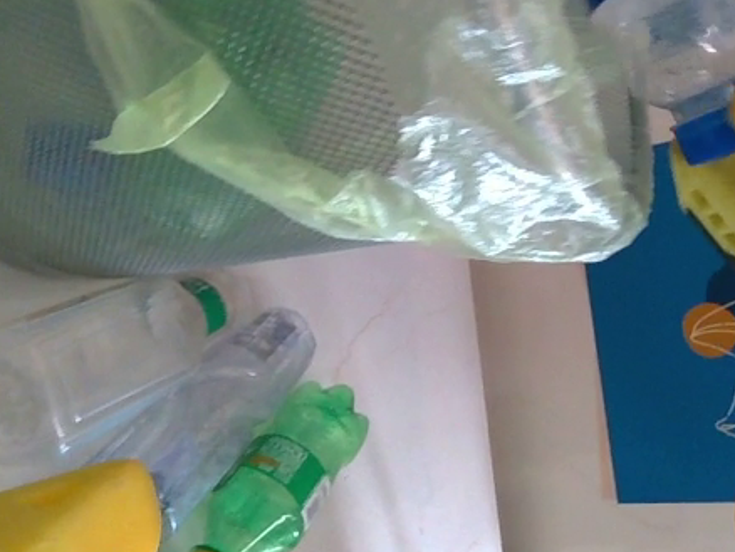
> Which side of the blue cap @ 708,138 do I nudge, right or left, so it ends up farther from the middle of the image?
left
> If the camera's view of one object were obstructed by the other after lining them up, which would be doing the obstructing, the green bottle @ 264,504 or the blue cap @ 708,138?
the blue cap
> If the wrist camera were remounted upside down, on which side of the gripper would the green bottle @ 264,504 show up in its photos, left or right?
right
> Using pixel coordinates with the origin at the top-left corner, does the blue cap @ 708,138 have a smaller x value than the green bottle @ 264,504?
no
